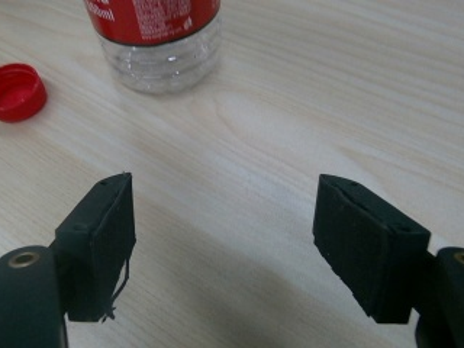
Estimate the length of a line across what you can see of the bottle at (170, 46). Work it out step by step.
Actual span ≈ 5.7 cm
Edges: (102, 46), (218, 46)
Span in pixels = 218 - 102 = 116 px
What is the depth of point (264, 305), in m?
0.118
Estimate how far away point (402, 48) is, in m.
0.182
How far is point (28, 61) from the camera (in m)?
0.189
